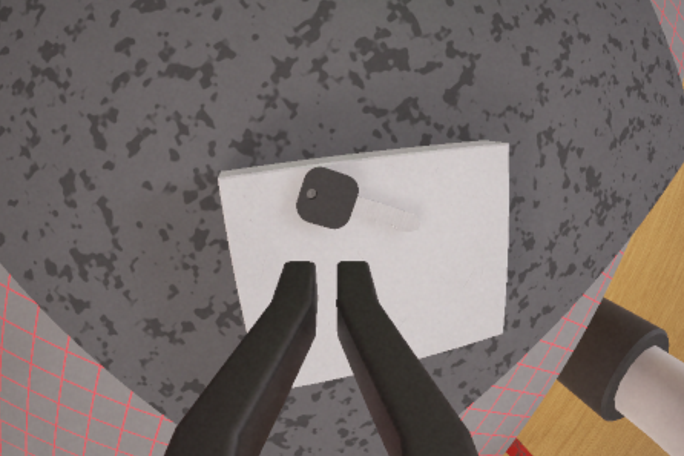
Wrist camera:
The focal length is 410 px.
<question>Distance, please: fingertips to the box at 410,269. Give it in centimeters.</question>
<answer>~5.9 centimetres.</answer>
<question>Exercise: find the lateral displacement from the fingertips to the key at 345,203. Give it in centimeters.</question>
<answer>Right: 0.6 centimetres.</answer>
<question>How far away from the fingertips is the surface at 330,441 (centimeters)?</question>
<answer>~14.1 centimetres.</answer>
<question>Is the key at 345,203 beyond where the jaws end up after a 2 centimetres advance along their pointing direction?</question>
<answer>Yes.</answer>
